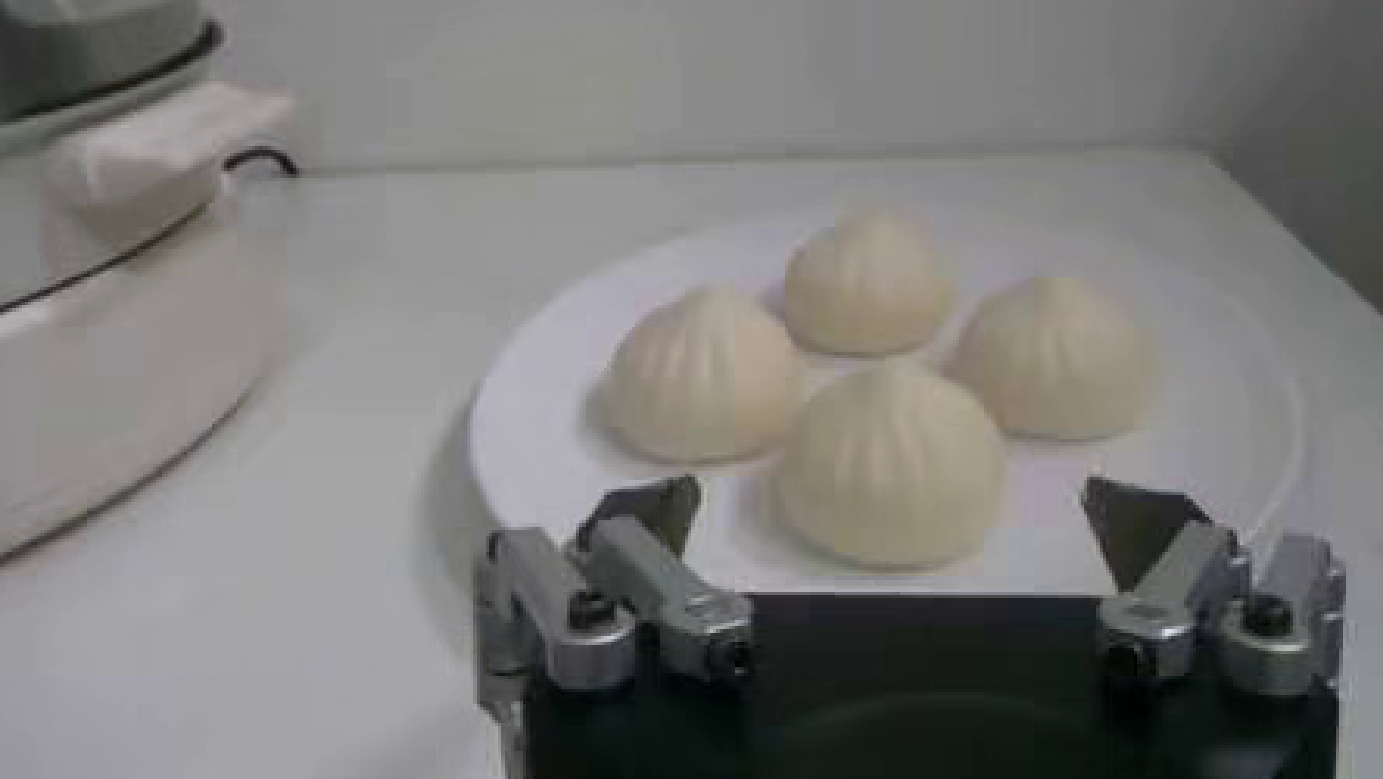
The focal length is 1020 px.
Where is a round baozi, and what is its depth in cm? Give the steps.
Position in the image: (705, 363)
Edge pixels: (612, 426), (785, 340)
Apparent size = sqrt((785 - 612)^2 + (426 - 340)^2) = 193 px
Real size ≈ 7.4 cm
Distance from the camera = focal length * real size / apparent size = 1020 * 7.4 / 193 = 39.1 cm
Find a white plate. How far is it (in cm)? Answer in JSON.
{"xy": [1219, 440], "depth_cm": 39.2}
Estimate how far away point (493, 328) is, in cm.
51.7
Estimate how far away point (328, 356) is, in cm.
48.8
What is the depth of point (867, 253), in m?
0.443
